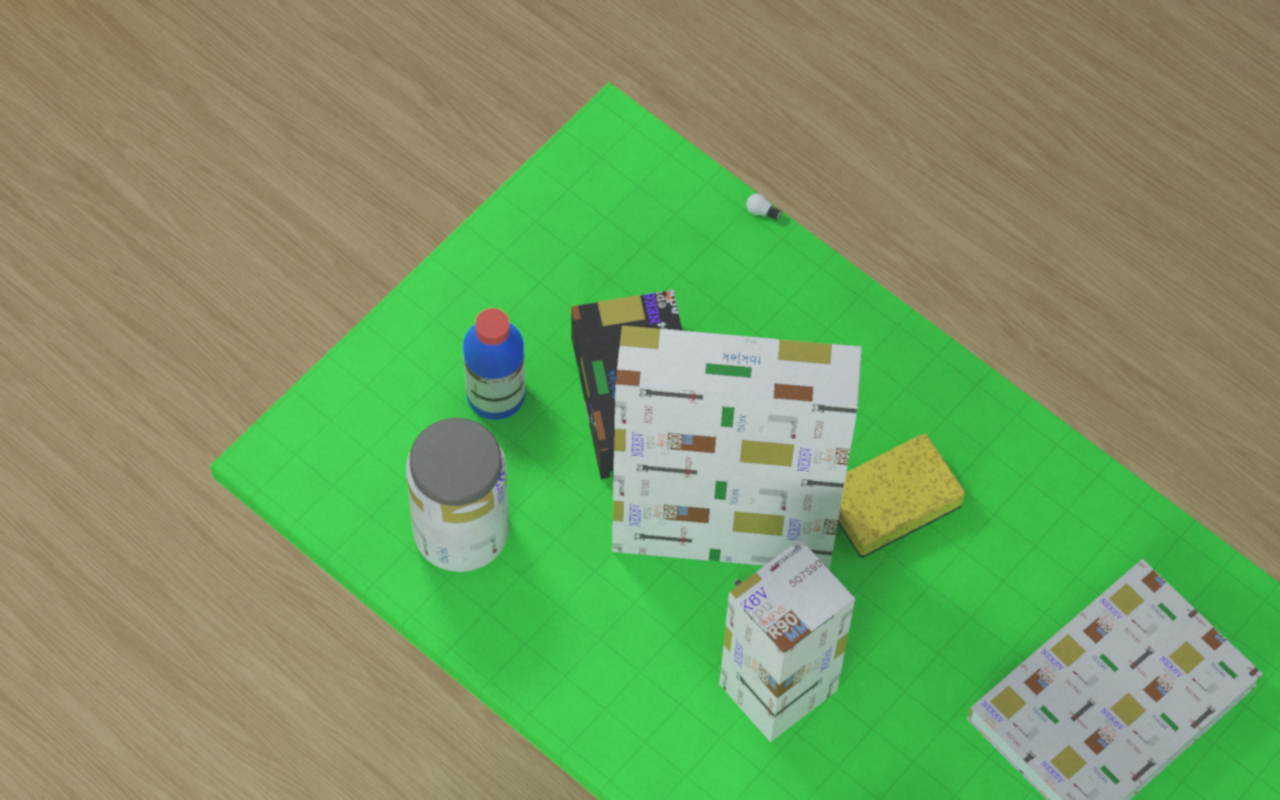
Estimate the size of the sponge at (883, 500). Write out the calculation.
True size ≈ 11.3 cm
Opposite edges: (839, 523), (948, 467)
Apparent size = sqrt((948 - 839)^2 + (523 - 467)^2) = 123 px
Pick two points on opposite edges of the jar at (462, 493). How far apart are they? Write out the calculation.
True size ≈ 8.4 cm
Opposite edges: (409, 497), (506, 491)
Apparent size = sqrt((506 - 409)^2 + (497 - 491)^2) = 97 px
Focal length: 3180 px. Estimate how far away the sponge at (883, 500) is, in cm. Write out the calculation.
Depth = focal length * true size / apparent size = 3180 * 11.3 / 123 = 292.1 cm
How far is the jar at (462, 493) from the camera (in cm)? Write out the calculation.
Depth = focal length * true size / apparent size = 3180 * 8.4 / 97 = 275.4 cm
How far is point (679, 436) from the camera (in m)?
2.61
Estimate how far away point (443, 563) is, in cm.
280.4
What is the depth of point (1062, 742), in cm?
272.8
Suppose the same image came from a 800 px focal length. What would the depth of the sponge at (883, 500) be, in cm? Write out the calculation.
Depth = focal length * true size / apparent size = 800 * 11.3 / 123 = 73.5 cm
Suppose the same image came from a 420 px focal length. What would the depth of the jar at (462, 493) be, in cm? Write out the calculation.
Depth = focal length * true size / apparent size = 420 * 8.4 / 97 = 36.4 cm
